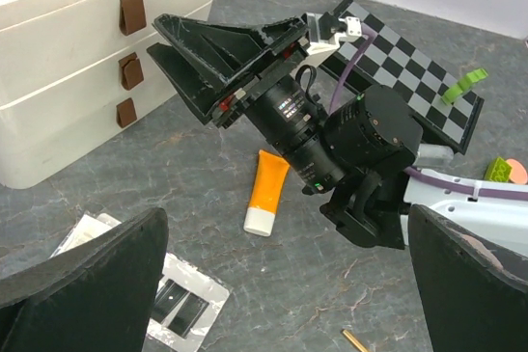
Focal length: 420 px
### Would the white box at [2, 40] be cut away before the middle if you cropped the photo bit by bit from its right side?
No

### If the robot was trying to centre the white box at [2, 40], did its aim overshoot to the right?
Yes

